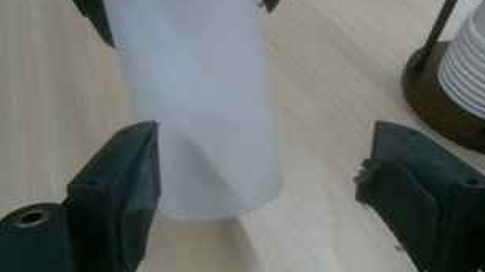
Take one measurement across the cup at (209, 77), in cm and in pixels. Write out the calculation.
True size ≈ 4.9 cm
Edges: (128, 89), (268, 69)
Apparent size = √((268 − 128)² + (89 − 69)²) = 141 px
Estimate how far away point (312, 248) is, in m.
0.179
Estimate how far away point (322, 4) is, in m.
0.329
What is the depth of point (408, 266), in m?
0.173
